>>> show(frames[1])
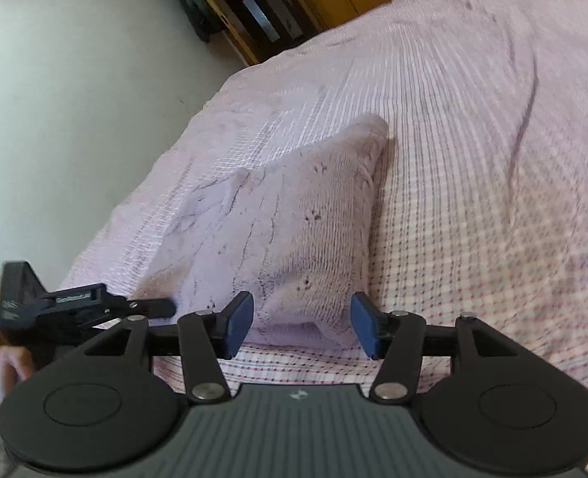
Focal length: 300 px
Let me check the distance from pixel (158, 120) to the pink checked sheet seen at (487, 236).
~2.49 metres.
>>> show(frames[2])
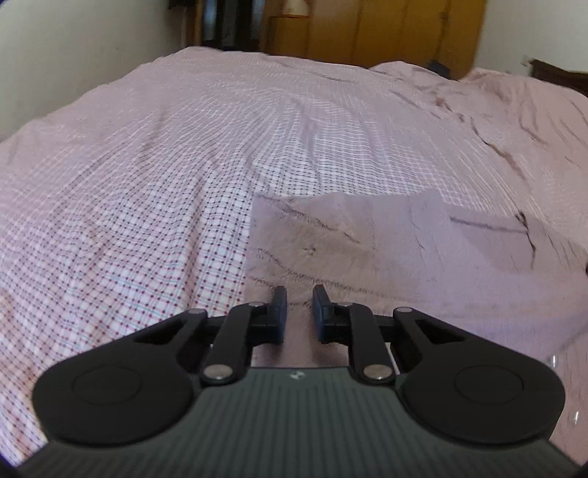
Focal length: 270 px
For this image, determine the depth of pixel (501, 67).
~1.67 metres.
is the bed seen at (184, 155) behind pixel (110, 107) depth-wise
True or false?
False.
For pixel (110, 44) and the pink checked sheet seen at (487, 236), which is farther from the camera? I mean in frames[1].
Pixel (110, 44).
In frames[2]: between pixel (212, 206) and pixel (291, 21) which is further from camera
Pixel (291, 21).
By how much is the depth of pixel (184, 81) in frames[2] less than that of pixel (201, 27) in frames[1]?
1.85 metres.
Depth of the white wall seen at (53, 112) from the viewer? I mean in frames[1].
~1.42 metres.
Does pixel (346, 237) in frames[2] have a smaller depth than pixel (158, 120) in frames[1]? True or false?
True.
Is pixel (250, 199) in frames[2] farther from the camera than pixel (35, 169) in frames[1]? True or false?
False.
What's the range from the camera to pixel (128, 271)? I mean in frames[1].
~0.51 metres.
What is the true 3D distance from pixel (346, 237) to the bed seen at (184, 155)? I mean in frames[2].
~0.21 metres.
